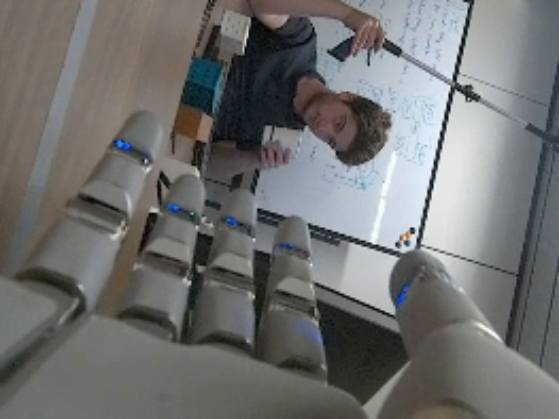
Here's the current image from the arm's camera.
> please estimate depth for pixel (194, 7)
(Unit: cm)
I'd estimate 47 centimetres.
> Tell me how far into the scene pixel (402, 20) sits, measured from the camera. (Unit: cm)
I'd estimate 235 centimetres.
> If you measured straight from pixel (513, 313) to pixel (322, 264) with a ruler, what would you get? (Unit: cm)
Looks like 101 centimetres.
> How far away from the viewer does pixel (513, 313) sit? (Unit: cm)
It's about 228 centimetres away.
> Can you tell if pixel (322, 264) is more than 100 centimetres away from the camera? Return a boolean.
True
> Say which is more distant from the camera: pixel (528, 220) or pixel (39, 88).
The farther one is pixel (528, 220).
